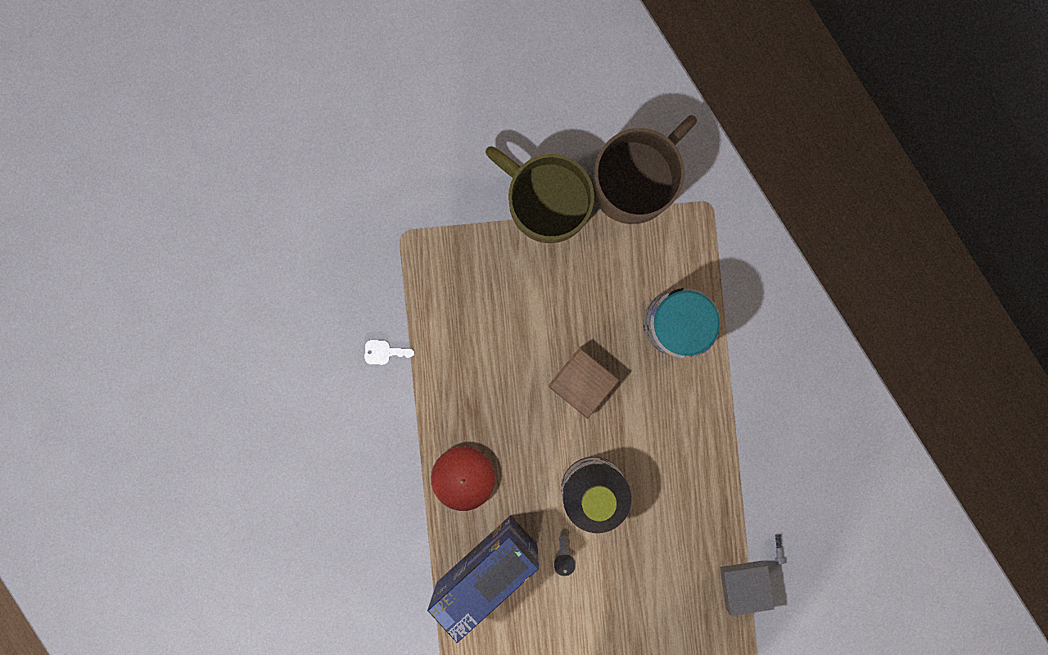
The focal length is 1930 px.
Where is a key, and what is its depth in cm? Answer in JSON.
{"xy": [383, 352], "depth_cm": 182.0}
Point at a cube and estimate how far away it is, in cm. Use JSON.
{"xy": [747, 588], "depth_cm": 178.4}
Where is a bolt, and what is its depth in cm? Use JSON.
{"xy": [779, 550], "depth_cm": 181.7}
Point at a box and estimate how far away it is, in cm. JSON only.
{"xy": [484, 579], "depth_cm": 164.4}
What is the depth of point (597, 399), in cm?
177.7
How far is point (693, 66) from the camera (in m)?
2.448
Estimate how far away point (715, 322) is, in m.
1.690
